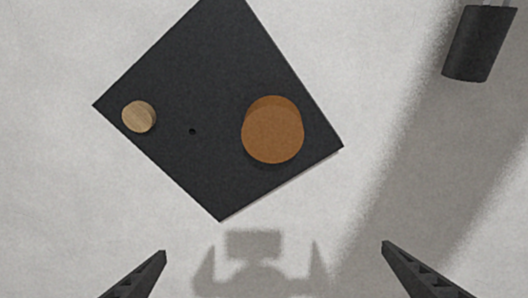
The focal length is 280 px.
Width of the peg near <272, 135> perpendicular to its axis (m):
0.047
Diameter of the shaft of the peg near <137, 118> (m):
0.023
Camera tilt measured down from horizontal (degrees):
63
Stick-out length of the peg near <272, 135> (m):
0.025
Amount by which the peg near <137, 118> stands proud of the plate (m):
0.009
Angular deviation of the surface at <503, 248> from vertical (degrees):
90
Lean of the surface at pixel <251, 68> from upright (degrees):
90
